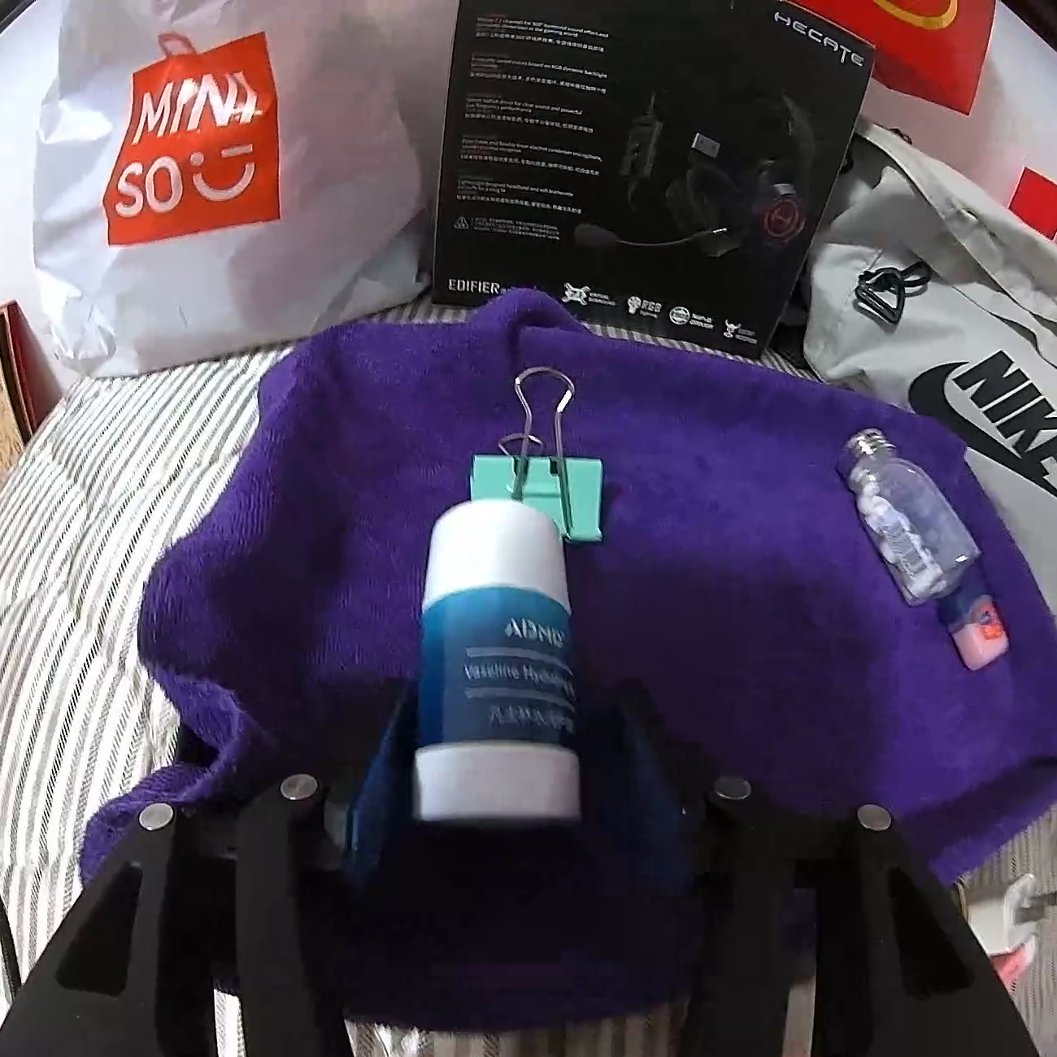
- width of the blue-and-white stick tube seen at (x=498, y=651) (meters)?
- roughly 0.03 m
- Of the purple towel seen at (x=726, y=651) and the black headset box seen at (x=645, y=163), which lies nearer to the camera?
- The purple towel is closer.
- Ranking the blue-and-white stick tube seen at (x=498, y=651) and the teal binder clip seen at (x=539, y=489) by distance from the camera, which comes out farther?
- The teal binder clip, it's more distant.
